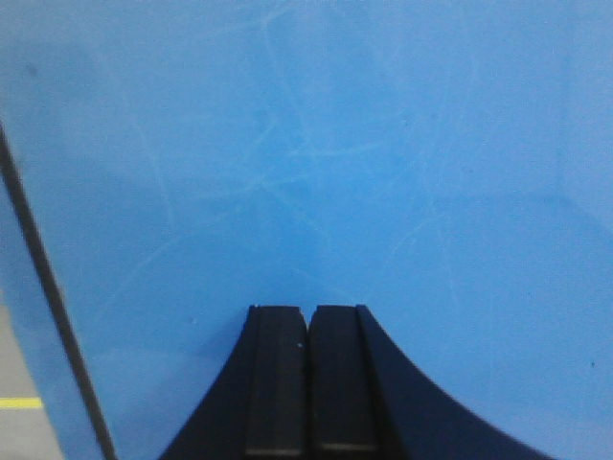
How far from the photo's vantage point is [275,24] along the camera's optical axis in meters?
0.109

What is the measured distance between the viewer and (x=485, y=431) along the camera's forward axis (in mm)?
68

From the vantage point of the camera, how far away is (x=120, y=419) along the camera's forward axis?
133 mm

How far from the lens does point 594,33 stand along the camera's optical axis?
11.9cm

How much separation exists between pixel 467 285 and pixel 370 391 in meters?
0.063

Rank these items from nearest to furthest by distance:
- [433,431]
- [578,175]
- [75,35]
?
[433,431], [75,35], [578,175]

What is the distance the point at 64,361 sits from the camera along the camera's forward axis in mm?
125

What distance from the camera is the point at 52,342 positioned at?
0.405 feet

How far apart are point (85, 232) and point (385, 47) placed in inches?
3.38

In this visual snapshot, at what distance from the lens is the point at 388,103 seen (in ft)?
0.385

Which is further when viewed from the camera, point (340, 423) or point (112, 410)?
point (112, 410)

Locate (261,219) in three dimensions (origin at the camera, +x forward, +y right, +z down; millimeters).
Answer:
(120, -11, 2)

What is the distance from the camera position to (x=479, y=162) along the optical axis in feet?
0.408

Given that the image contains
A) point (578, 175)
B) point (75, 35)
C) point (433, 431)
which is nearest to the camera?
point (433, 431)

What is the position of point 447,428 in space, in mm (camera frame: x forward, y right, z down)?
(68, 20, 31)

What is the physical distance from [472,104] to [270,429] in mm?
91

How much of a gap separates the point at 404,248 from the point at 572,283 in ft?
0.178

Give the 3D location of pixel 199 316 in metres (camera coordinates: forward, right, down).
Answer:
(0.125, -0.028, 0.027)

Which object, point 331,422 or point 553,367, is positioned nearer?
point 331,422

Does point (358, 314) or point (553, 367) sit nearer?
point (358, 314)

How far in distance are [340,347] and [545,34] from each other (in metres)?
0.091

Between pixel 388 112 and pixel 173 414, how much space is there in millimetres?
101

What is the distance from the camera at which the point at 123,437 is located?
0.441ft
